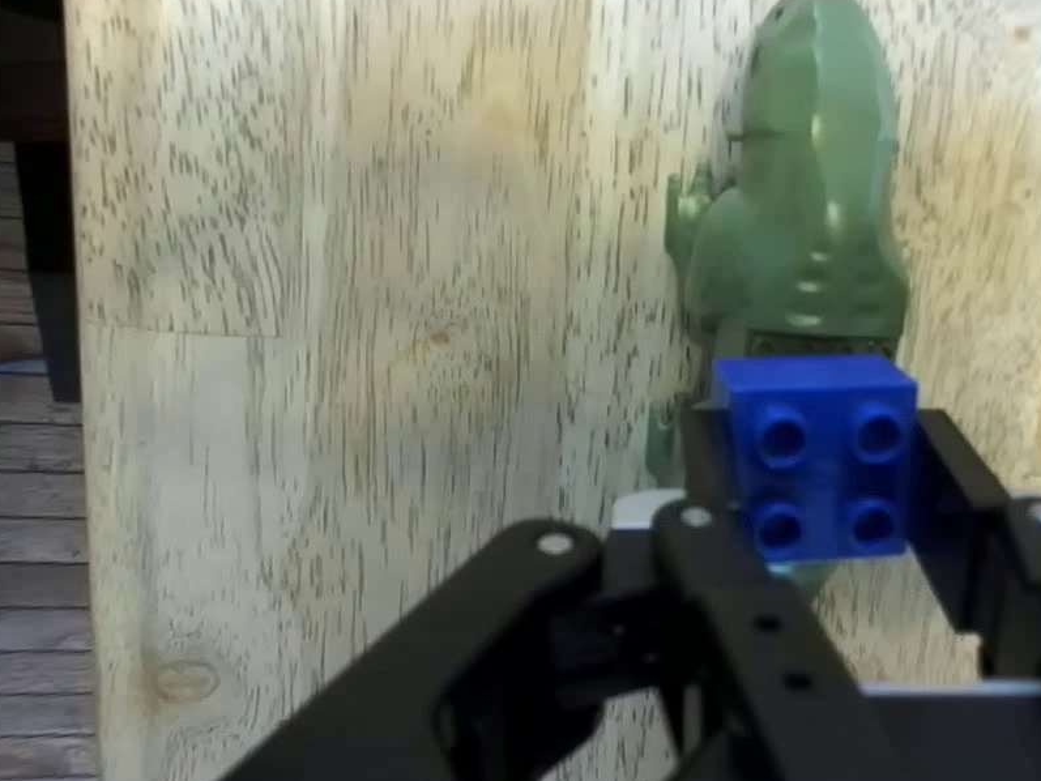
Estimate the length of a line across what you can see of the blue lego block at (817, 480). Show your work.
Real span ≈ 3.6 cm
Edges: (813, 356), (820, 560)
Apparent span = √((820 - 813)² + (560 - 356)²) = 204 px
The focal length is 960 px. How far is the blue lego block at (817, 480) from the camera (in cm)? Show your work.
Depth = focal length × real span / apparent span = 960 × 3.6 / 204 = 16.9 cm
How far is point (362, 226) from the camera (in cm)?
21.7
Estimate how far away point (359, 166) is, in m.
0.214
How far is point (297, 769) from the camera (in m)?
0.084
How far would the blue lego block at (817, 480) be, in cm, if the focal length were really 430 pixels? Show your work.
Depth = focal length × real span / apparent span = 430 × 3.6 / 204 = 7.6 cm
